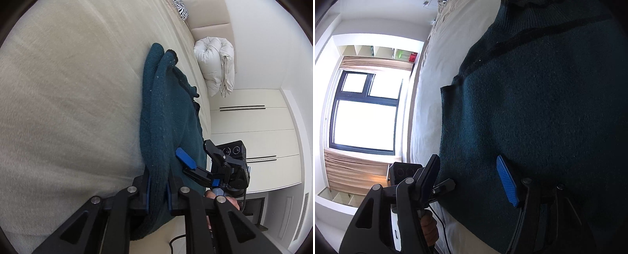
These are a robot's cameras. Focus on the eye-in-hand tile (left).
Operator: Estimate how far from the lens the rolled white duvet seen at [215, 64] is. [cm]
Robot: Looks like 87.0 centimetres.
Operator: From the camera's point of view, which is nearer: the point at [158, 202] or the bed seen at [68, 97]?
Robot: The bed seen at [68, 97], it seems.
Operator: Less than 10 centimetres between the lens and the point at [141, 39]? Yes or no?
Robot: No.
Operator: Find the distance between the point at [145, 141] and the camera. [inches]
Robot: Estimated at 4.4 inches.
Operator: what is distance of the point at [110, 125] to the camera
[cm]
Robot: 8.3 centimetres.
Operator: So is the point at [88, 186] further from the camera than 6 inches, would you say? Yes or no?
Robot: No.
